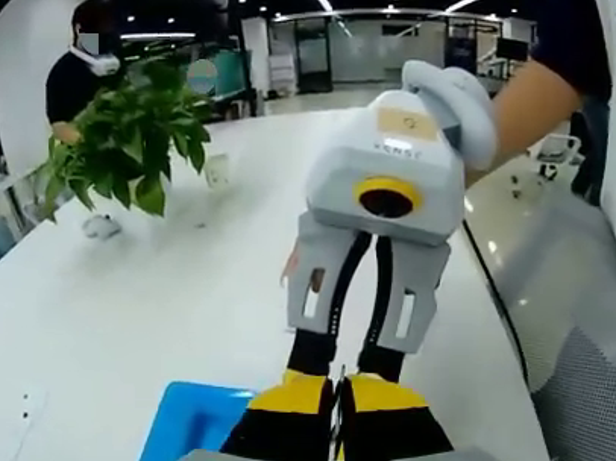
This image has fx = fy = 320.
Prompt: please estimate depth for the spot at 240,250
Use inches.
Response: 21.2 in

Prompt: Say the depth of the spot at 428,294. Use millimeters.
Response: 160 mm

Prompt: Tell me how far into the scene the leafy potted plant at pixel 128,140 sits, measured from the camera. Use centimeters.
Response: 44.8 cm

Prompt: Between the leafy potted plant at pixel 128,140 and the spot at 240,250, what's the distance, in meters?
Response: 0.269 m

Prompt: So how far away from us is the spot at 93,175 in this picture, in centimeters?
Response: 46.5 cm

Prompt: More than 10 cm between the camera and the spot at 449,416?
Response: yes

